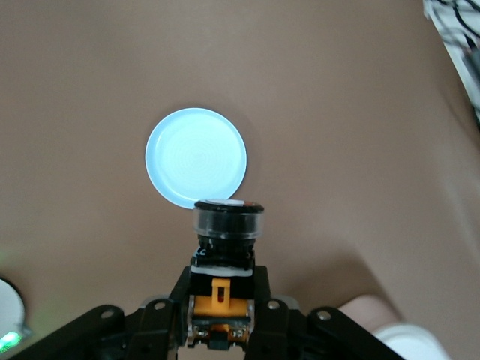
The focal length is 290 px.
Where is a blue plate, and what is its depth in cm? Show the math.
Pixel: (196, 154)
Edges: (147, 169), (243, 143)
Size in pixels = √((243 - 147)² + (169 - 143)²) = 99 px
Real size ≈ 18.3 cm
Distance from the camera = focal length × real size / size in pixels = 290 × 18.3 / 99 = 53.6 cm
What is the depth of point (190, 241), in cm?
57.5
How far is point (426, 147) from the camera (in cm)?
54.0
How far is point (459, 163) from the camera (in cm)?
54.4
